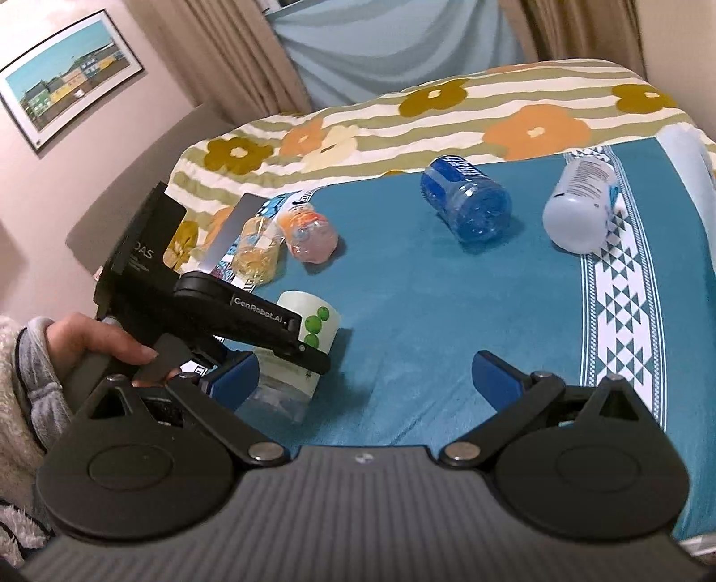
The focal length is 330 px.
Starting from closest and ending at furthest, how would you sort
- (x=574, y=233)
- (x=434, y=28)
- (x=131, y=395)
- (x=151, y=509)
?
1. (x=151, y=509)
2. (x=131, y=395)
3. (x=574, y=233)
4. (x=434, y=28)

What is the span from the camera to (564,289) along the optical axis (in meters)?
0.242

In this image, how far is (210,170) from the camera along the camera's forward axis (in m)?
1.281

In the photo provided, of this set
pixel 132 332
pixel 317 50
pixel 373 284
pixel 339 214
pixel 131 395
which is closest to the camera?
pixel 131 395

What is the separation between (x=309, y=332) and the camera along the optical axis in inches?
10.75

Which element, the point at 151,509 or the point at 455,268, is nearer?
the point at 151,509

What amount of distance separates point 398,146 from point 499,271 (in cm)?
75.9

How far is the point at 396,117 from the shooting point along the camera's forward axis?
1062mm

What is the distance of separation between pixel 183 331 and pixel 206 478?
184 mm

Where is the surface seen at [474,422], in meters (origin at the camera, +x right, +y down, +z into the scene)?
(0.080, 0.105, 0.212)

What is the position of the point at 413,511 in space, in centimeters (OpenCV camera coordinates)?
(0.8, 3.6, 4.1)

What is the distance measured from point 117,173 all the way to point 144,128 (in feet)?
0.996

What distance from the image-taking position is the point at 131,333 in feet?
0.582

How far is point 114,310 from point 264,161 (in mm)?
1288

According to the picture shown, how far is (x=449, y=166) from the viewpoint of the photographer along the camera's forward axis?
1.036ft

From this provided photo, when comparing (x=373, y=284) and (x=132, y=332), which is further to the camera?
(x=373, y=284)

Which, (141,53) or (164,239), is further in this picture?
(141,53)

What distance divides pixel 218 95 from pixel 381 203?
5.501 feet

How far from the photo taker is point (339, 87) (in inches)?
62.69

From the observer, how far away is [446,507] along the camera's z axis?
41 mm

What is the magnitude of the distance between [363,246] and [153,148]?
1531 mm

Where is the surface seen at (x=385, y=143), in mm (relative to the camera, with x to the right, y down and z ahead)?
(73, -408, 985)

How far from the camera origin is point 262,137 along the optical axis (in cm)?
147.6
